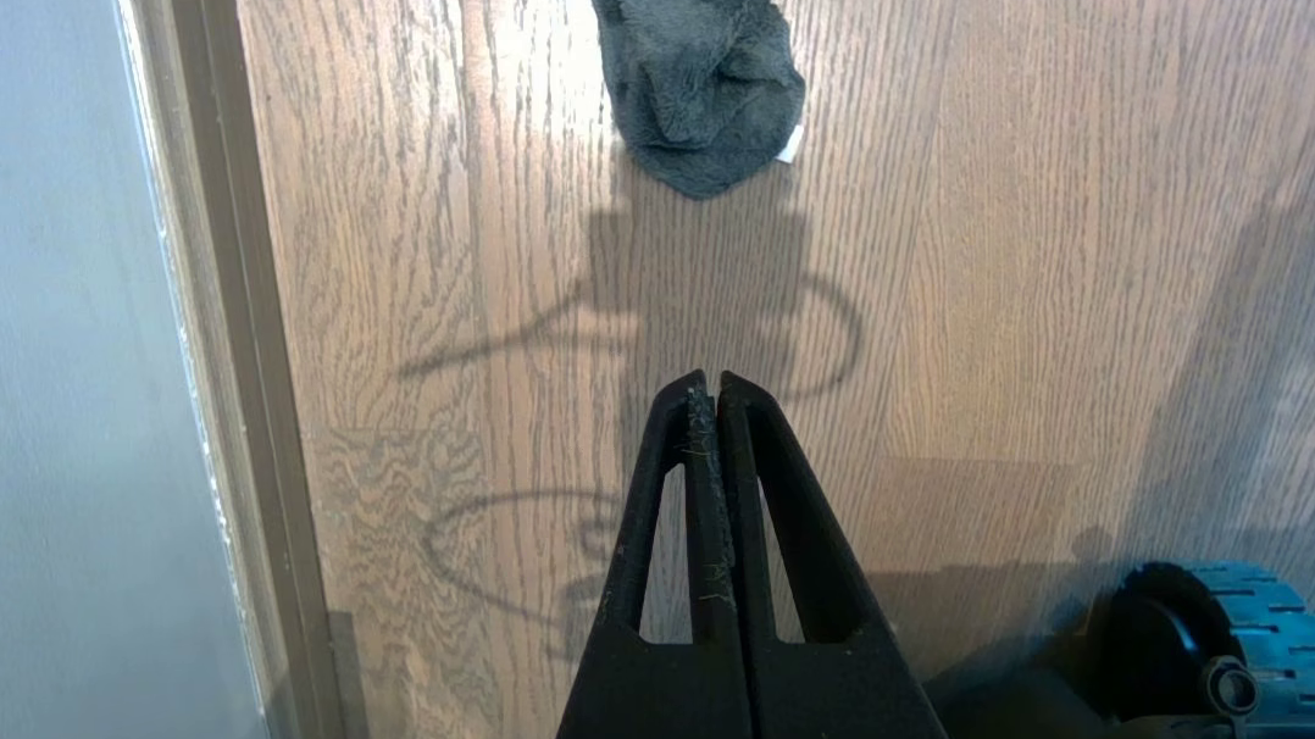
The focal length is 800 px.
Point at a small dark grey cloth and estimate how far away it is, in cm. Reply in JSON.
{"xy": [706, 87], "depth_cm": 39.5}
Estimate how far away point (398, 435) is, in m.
0.51
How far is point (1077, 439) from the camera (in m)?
0.51
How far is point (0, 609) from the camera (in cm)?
30.3
